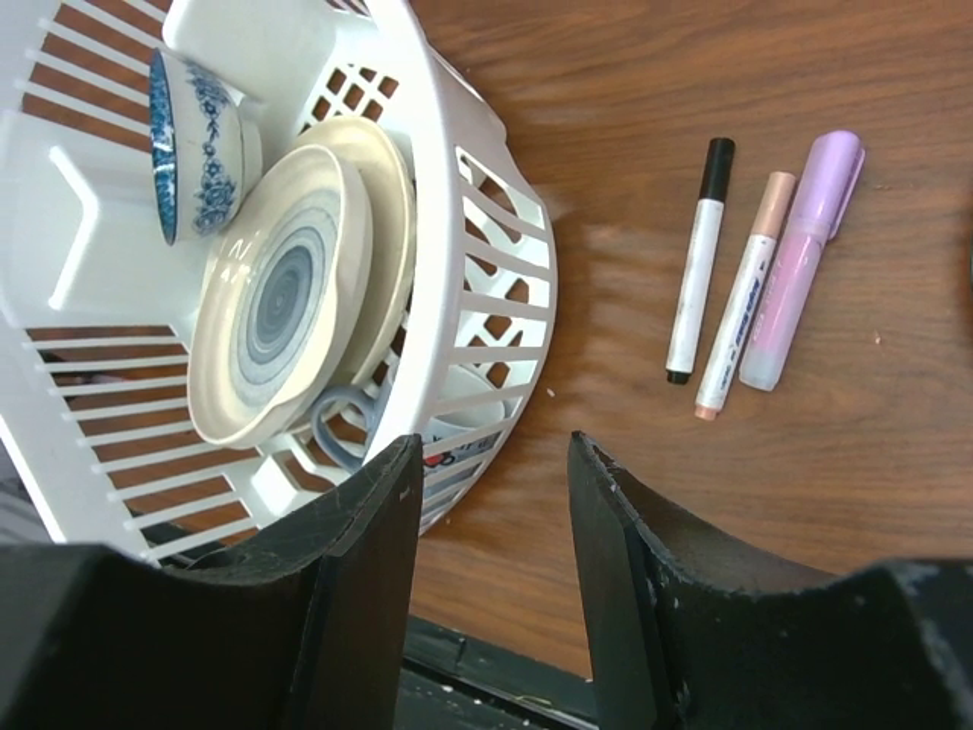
Operator: my fingertips and the slotted basket seen at [99, 300], less than 60cm apart?
Robot: yes
Operator: Could you work out how far sideways the hand has to go to line up with the slim white pen seen at [754, 265]? (in cm) Just the number. Positive means right.
Robot: 12.3
Operator: Guess how far the slim white pen seen at [754, 265] is from the lens. (in cm) Just the number.
Robot: 28.2
